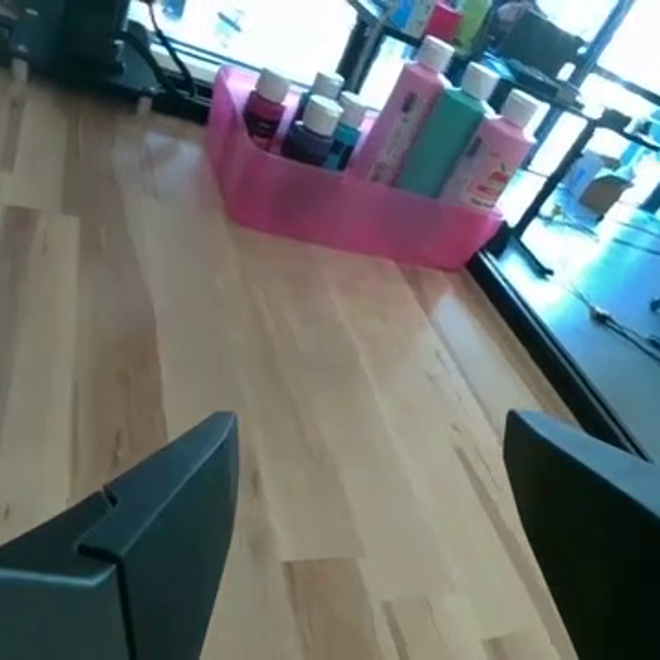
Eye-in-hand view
### With the camera held level facing north, which way from centre lies the magenta paint bottle seen at (501, 143), west or east?
A: west
B: east
B

### From which side should air be blown at the magenta paint bottle seen at (501, 143) to move it away from the photo's middle, right or left?
A: left
B: right
A

